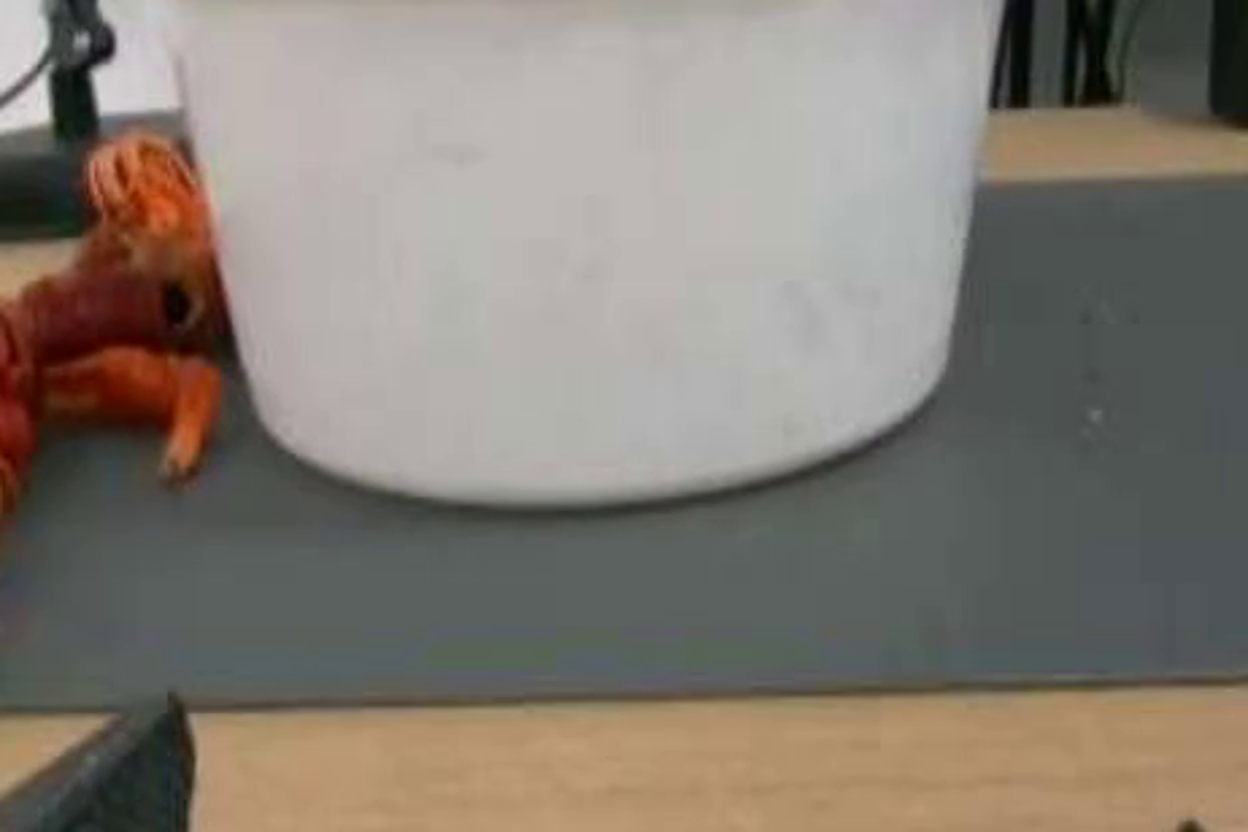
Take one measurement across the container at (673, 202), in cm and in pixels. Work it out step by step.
Real size ≈ 17.0 cm
Endpoints: (220, 227), (973, 187)
Apparent size = √((973 - 220)² + (227 - 187)²) = 754 px
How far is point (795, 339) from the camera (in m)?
0.277
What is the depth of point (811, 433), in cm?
28.9
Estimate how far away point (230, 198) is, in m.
0.290
